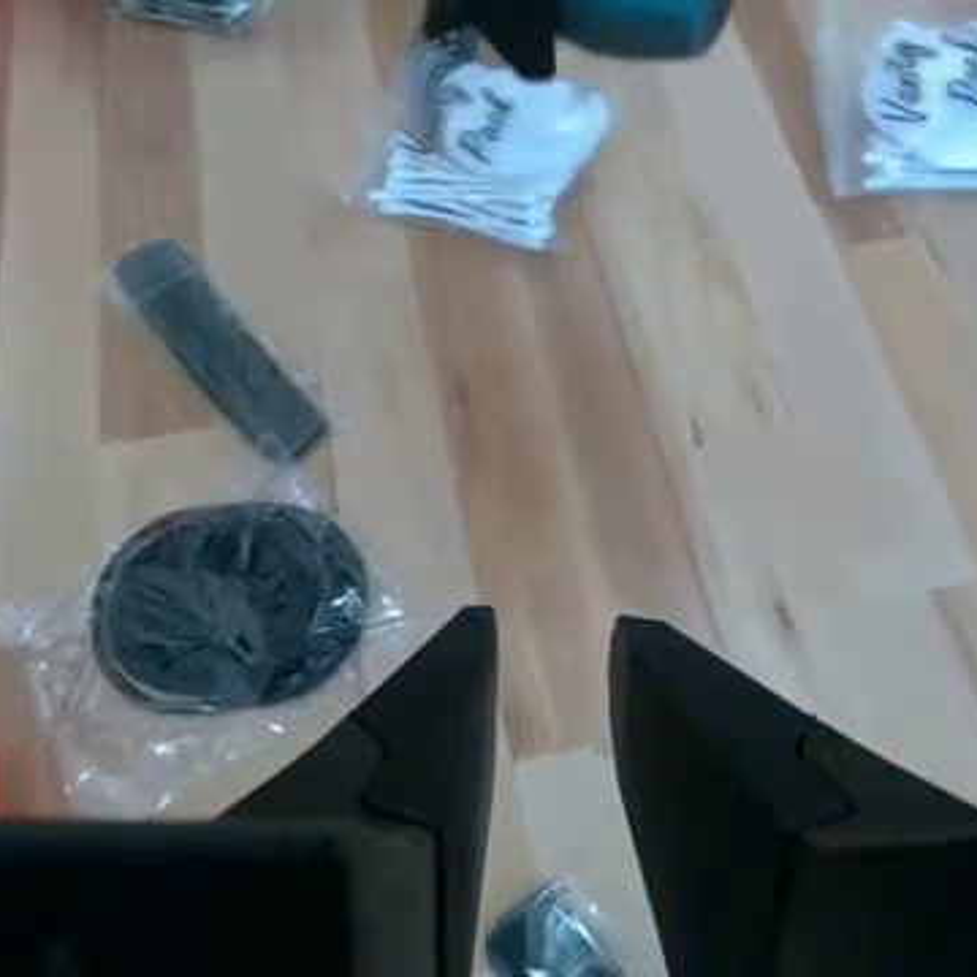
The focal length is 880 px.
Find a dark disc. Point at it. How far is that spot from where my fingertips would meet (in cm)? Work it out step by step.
Where the fingertips would meet: at (556, 642), depth ≈ 10.9 cm
Dark disc: at (232, 592), depth ≈ 30.8 cm
Forward = object depth - fingertip depth = 30.8 - 10.9 = 19.9 cm
Right of the fingertips ≈ -9.4 cm
Down from the fingertips ≈ 1.7 cm
Distance = √(forward² + right² + down²) = √(19.9² + (-9.4)² + 1.7²) = 22.1 cm
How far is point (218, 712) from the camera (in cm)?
29.5
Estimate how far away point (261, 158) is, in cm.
40.2
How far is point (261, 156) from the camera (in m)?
0.403
